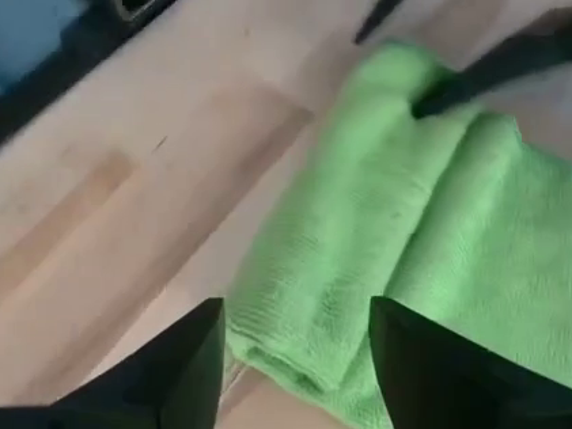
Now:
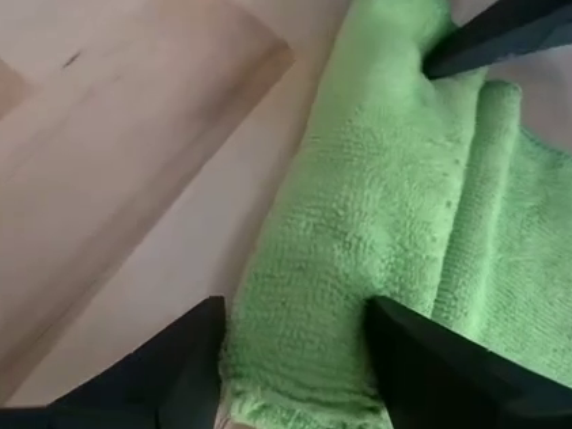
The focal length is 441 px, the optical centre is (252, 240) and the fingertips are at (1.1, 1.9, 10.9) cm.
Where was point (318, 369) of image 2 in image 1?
[289, 331]
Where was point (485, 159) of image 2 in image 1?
[459, 182]
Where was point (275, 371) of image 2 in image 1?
[260, 329]
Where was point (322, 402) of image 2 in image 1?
[295, 356]
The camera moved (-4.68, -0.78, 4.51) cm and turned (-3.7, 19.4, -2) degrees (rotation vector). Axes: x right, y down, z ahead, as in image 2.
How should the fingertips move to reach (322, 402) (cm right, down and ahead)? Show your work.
Match in image 1: (295, 356)
Lens distortion: small
Corrected for the turn = (295, 356) rotated by (3.7, -19.4, 2) degrees = (140, 327)
Disparity in x = 140 - 322 = -182 px
Pixels from centre = 140 - 252 = -112 px
Depth = (focal length * move right - pixels from centre * move ahead) / disparity = (441 * (-4.68) - (-112) * 4.51) / (-182) = (-2063.88 - (-505.12)) / (-182) = -1558.76 / (-182) = 8.6 cm
Right of the camera = (x - centre x) * depth / focal length = (322 - 252) * 8.6 / 441 = 1.4 cm
Down from the camera = (y - centre y) * depth / focal length = (402 - 240) * 8.6 / 441 = 3.2 cm
Offset = (right, down, depth) - fingertips = (1.4, 3.2, 8.6) - (1.1, 1.9, 10.9) = (0.3, 1.3, -2.3) cm
Between the fingers? maybe
